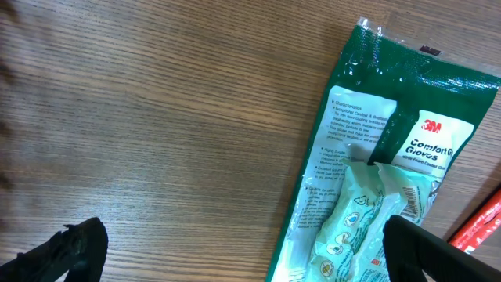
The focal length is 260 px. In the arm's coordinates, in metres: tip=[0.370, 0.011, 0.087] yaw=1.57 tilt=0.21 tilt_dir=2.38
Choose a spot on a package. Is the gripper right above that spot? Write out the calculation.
Package: pixel (405, 103)
Where the gripper would land: (230, 147)
Error right in the picture ≈ 0.127 m
Error up in the picture ≈ 0.033 m
Picture right, in the arm's axes = (cos(yaw), sin(yaw)) = (cos(1.57), sin(1.57)) = (0.001, 1.000)
Picture up, in the arm's axes = (-sin(yaw), cos(yaw)) = (-1.000, 0.001)
Move = error right × picture right + error up × picture up = 0.127 × (0.001, 1.000) + 0.033 × (-1.000, 0.001) = (-0.033, 0.127) m
New position = tip + move = (0.370, 0.011) + (-0.033, 0.127) = (0.337, 0.138) m
Distance to move = √((-0.033)² + 0.127²) = 0.131 m
Lined up (within 0.02 m)? 0.131 ≥ 0.02, so no
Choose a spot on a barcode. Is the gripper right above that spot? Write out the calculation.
Barcode: pixel (411, 211)
Where the gripper would land: (230, 147)
Error right in the picture ≈ 0.128 m
Error up in the picture ≈ -0.043 m
Picture right, in the arm's axes = (cos(yaw), sin(yaw)) = (cos(1.57), sin(1.57)) = (0.001, 1.000)
Picture up, in the arm's axes = (-sin(yaw), cos(yaw)) = (-1.000, 0.001)
Move = error right × picture right + error up × picture up = 0.128 × (0.001, 1.000) + (-0.043) × (-1.000, 0.001) = (0.043, 0.128) m
New position = tip + move = (0.370, 0.011) + (0.043, 0.128) = (0.413, 0.139) m
Distance to move = √(0.043² + 0.128²) = 0.135 m
Lined up (within 0.02 m)? 0.135 ≥ 0.02, so no
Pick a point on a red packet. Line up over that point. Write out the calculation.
Red packet: pixel (481, 226)
Where the gripper would land: (230, 147)
Error right in the picture ≈ 0.246 m
Error up in the picture ≈ -0.094 m
Picture right, in the arm's axes = (cos(yaw), sin(yaw)) = (cos(1.57), sin(1.57)) = (0.001, 1.000)
Picture up, in the arm's axes = (-sin(yaw), cos(yaw)) = (-1.000, 0.001)
Move = error right × picture right + error up × picture up = 0.246 × (0.001, 1.000) + (-0.094) × (-1.000, 0.001) = (0.094, 0.246) m
New position = tip + move = (0.370, 0.011) + (0.094, 0.246) = (0.464, 0.257) m
Distance to move = √(0.094² + 0.246²) = 0.263 m
Lined up to begin with (within 0.02 m)? 0.263 ≥ 0.02, so no
